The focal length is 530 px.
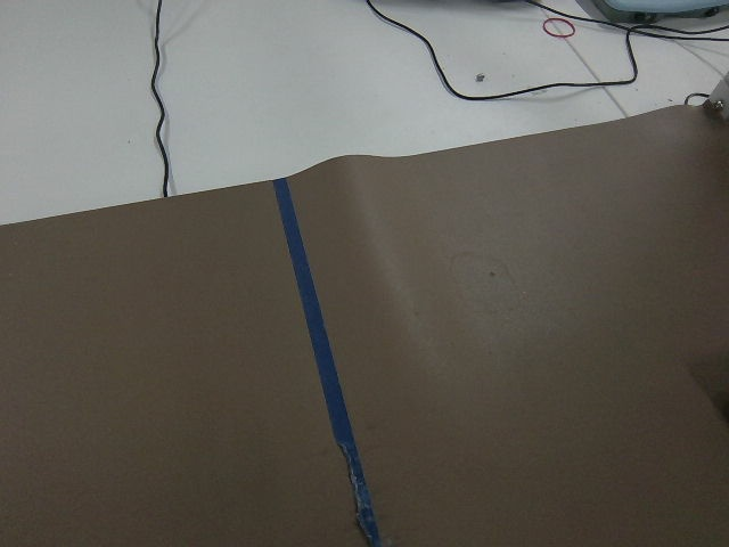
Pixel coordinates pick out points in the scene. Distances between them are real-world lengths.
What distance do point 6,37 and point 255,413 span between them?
0.624 meters

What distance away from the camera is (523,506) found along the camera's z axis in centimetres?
27.3

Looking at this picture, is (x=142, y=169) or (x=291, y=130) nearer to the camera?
(x=142, y=169)

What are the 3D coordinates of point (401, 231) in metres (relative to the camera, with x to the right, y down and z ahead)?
(0.025, -0.031, 0.367)

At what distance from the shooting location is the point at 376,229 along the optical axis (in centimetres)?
36.6

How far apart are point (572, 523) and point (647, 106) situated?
0.524 meters

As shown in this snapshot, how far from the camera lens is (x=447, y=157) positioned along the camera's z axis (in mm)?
407

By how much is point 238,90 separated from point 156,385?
40.7 cm

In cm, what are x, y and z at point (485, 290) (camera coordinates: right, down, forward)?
(7.8, 0.9, 34.4)

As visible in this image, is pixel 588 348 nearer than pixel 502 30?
Yes

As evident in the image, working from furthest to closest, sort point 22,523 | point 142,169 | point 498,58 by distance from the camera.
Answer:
point 498,58, point 142,169, point 22,523

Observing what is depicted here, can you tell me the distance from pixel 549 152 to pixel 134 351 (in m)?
0.330

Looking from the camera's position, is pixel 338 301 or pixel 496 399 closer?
pixel 496 399

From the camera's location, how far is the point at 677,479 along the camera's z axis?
11.12 inches

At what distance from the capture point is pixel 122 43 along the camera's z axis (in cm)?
63.9

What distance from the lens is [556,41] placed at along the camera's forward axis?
0.678 m

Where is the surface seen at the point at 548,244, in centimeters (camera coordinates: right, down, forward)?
(12.7, -2.2, 36.6)

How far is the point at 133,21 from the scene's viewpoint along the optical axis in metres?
0.666

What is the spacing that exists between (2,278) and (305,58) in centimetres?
43.2

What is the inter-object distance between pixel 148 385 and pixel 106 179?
0.300 m

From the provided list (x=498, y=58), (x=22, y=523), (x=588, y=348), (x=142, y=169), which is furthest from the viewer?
(x=498, y=58)

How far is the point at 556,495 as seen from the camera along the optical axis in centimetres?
27.6

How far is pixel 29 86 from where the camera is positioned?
59.0 cm
